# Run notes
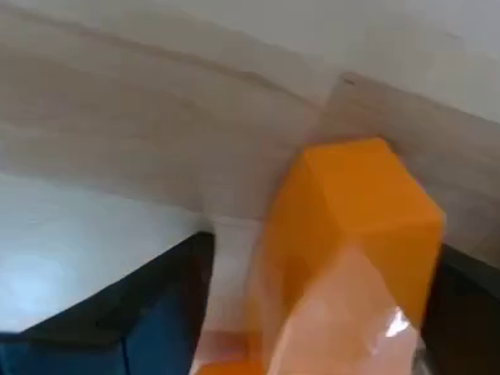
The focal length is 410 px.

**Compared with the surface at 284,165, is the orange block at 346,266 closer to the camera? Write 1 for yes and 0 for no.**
1

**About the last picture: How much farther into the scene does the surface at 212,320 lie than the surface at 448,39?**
4.3 cm

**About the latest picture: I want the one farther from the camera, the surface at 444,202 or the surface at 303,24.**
The surface at 444,202

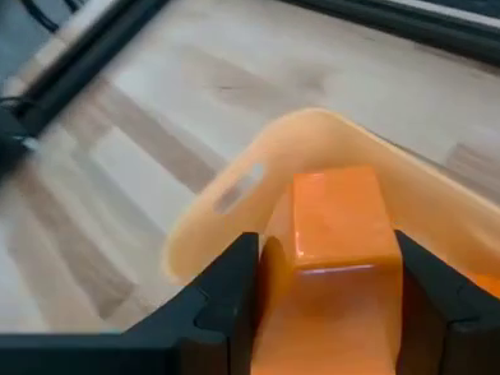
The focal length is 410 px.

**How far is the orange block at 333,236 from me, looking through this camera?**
7.9 cm

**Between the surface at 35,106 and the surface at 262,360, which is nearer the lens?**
The surface at 262,360

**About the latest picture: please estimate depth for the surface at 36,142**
51.2 cm

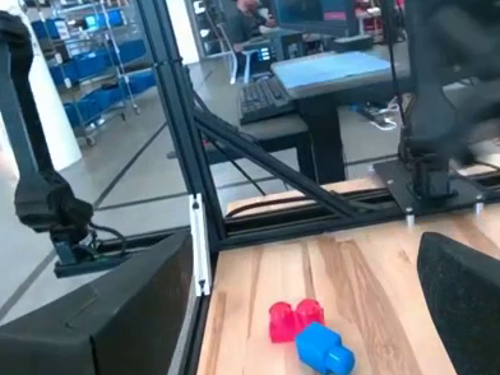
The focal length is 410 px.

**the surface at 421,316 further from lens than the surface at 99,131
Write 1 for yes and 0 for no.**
0

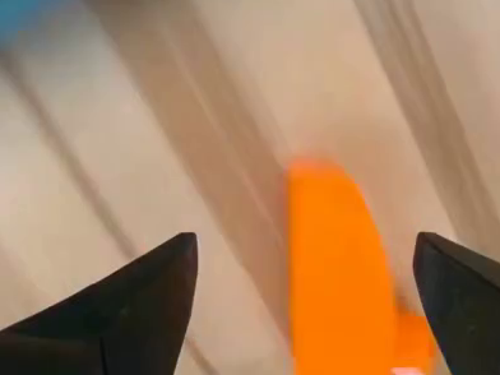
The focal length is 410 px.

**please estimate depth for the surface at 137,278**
7.8 cm

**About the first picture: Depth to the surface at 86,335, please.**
5.8 cm

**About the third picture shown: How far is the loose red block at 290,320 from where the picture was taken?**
46.4 cm

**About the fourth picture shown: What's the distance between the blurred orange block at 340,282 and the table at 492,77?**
10.5 cm

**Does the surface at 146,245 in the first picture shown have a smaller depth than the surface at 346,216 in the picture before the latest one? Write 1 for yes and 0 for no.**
1

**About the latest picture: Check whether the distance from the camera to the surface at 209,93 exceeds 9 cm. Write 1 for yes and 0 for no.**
1

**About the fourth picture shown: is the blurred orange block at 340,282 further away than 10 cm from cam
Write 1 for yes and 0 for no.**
1

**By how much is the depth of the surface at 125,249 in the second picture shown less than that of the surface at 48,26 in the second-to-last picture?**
445.6 cm

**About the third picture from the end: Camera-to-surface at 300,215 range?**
8.4 cm

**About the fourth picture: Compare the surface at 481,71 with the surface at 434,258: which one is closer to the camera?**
The surface at 434,258

